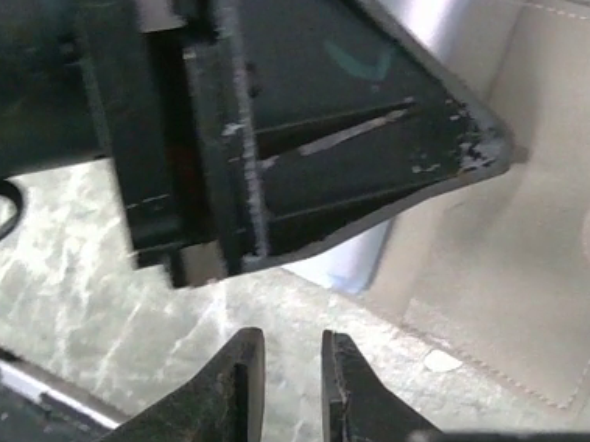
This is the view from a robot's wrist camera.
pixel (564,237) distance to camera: 19 cm
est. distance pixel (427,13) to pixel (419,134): 6 cm
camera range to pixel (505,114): 19 cm
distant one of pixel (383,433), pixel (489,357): Pixel (489,357)
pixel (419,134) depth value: 16 cm
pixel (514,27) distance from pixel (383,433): 14 cm
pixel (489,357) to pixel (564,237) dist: 4 cm
